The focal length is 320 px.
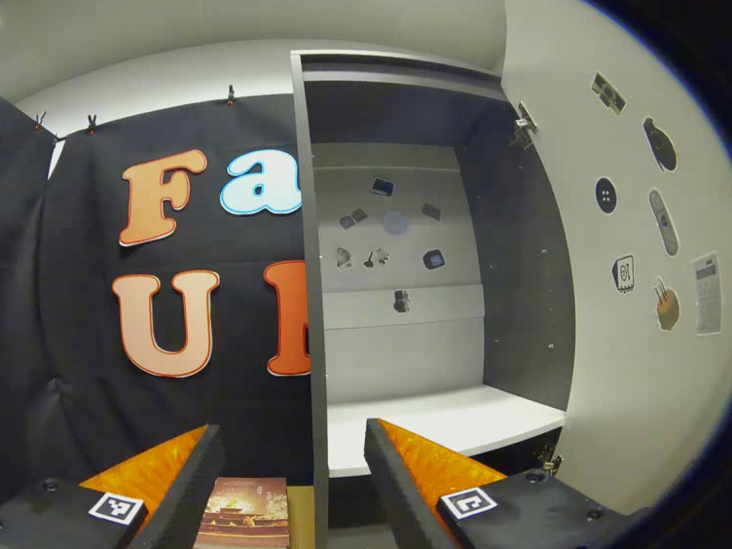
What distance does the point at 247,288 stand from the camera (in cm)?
71.8

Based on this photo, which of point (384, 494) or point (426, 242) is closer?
point (384, 494)

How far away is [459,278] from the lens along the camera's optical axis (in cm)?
68.6

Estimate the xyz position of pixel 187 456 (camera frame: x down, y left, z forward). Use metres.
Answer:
(0.087, 0.069, 0.093)

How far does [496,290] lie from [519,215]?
0.611 ft

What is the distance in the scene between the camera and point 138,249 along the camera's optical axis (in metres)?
0.677

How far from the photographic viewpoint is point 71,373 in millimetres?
538

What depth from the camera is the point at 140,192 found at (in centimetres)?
70.3

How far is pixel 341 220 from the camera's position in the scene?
2.147ft

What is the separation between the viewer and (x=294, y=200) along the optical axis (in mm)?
792

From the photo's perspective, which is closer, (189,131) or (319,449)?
(319,449)

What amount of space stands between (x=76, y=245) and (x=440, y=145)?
107.7cm

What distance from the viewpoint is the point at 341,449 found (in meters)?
0.338

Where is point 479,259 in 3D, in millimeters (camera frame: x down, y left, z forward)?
(-41, -269, 699)

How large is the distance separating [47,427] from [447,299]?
113.1 cm

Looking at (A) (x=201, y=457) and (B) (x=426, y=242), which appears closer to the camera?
(A) (x=201, y=457)

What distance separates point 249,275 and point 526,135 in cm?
70.0

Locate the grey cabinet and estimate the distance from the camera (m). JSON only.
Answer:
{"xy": [524, 274], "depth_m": 0.534}
